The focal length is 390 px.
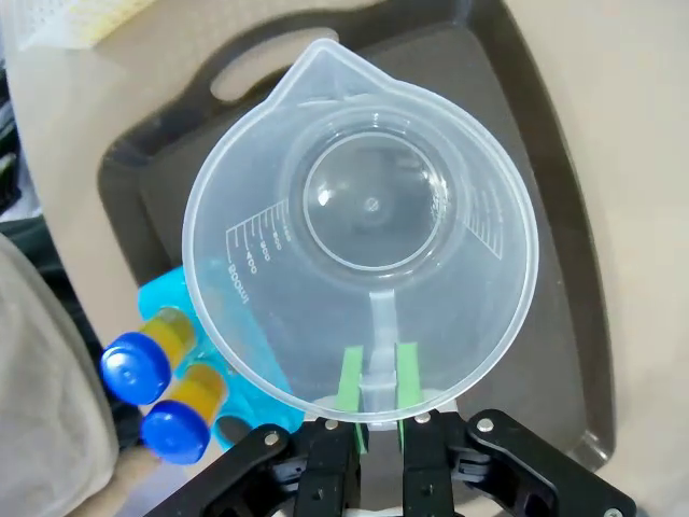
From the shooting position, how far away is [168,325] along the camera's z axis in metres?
0.18

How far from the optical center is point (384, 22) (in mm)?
200

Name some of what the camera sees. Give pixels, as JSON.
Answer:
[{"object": "clear measuring beaker", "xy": [360, 226]}]

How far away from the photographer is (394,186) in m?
0.20

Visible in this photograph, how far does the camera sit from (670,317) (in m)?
0.25

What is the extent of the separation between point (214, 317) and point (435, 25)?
214mm

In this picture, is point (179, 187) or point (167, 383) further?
point (179, 187)

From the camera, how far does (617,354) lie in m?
0.26

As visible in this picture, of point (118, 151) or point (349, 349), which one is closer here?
point (349, 349)

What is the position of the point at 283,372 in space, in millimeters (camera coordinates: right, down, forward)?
(-19, 32, 114)

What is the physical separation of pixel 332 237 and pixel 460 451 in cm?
13.8

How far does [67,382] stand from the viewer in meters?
0.29

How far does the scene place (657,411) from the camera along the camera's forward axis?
0.27m

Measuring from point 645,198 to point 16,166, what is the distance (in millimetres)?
1605

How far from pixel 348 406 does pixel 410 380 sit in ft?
0.08

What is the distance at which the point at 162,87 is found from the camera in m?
0.23

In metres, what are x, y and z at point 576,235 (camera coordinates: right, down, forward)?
(0.144, -0.018, 0.216)

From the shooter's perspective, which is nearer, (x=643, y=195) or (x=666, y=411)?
(x=643, y=195)
